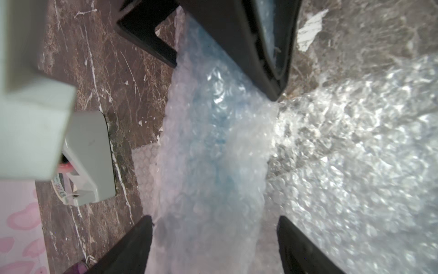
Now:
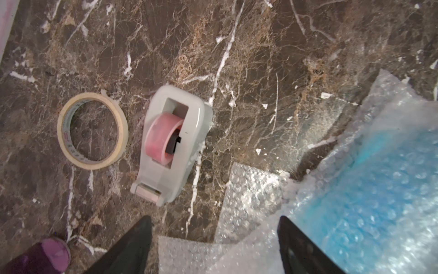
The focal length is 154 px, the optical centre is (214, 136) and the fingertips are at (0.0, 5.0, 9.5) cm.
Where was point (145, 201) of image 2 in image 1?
[104, 211]
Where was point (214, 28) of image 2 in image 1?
[81, 57]
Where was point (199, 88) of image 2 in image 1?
[92, 105]
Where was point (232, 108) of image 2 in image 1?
[112, 103]
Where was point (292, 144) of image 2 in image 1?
[157, 97]
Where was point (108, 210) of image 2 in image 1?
[92, 228]
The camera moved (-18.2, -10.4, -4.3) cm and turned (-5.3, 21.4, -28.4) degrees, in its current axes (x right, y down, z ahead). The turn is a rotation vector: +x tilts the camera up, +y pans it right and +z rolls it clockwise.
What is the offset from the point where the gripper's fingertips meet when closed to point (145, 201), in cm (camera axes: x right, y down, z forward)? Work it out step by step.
Same point in image 1: (104, 211)
Lens distortion: small
Without the rotation = (104, 211) rotated by (5.3, -21.4, 28.4) degrees = (-52, 120)
Shift in x = -52 − 145 = -197 px
Pixels from centre = -52 − 214 = -266 px
Depth = (focal length × move right − pixels from centre × move ahead) / shift = (154 × (-18.2) − (-266) × (-4.3)) / (-197) = (-2802.8 − 1143.8) / (-197) = -3946.6 / (-197) = 20.0 cm
Right of the camera ≈ -8.9 cm
Down from the camera ≈ 7.9 cm
From the fingertips = (right, down, depth) − fingertips = (-8.9, 7.9, 20.0) − (0.0, 5.0, 9.5) = (-8.9, 2.9, 10.5) cm
Between the fingers? no
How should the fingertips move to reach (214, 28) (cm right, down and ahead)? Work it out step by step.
Same point in image 1: (81, 57)
Lens distortion: small
Without the rotation = (81, 57) rotated by (5.3, -21.4, 28.4) degrees = (16, -120)
Shift in x = 16 − 214 = -198 px
Pixels from centre = 16 − 214 = -198 px
Depth = (focal length × move right − pixels from centre × move ahead) / shift = (154 × (-18.2) − (-198) × (-4.3)) / (-198) = (-2802.8 − 851.4) / (-198) = -3654.2 / (-198) = 18.5 cm
Right of the camera ≈ 0.1 cm
Down from the camera ≈ -12.3 cm
From the fingertips = (right, down, depth) − fingertips = (0.1, -12.3, 18.5) − (0.0, 5.0, 9.5) = (0.1, -17.3, 9.0) cm
Between the fingers? no
